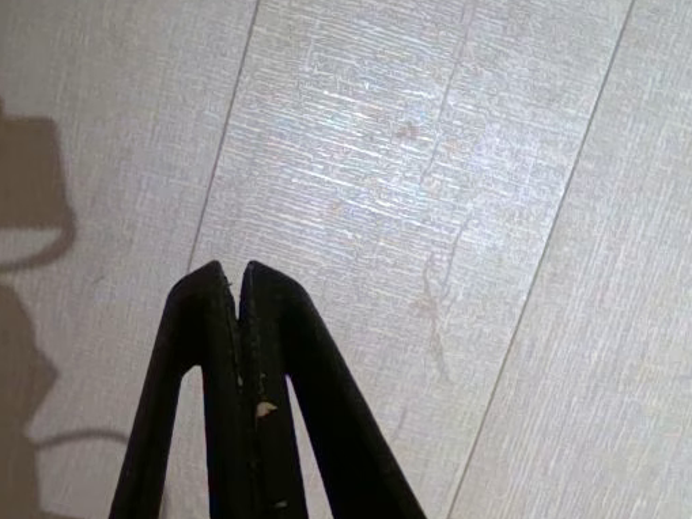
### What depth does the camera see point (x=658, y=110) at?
About 57.5 cm.

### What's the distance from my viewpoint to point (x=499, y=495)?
About 60.6 cm.

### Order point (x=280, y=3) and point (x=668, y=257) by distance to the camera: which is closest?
Point (x=280, y=3).

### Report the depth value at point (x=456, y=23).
About 53.8 cm.

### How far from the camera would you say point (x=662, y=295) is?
About 60.1 cm.

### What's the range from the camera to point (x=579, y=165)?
About 57.1 cm.

